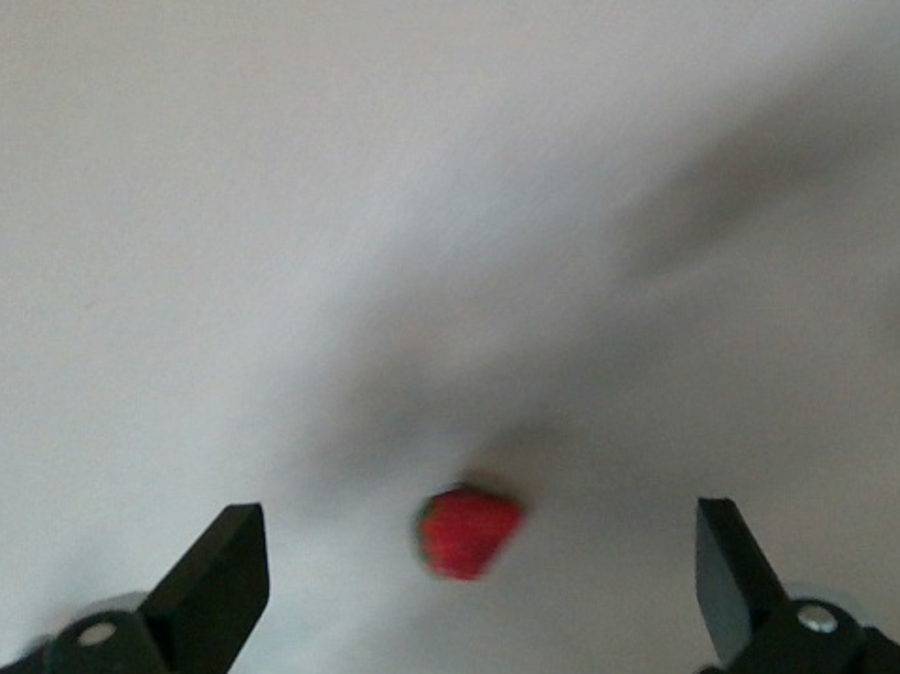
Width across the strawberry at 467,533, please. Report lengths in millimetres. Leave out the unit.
32
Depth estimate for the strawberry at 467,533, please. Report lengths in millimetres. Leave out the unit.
265
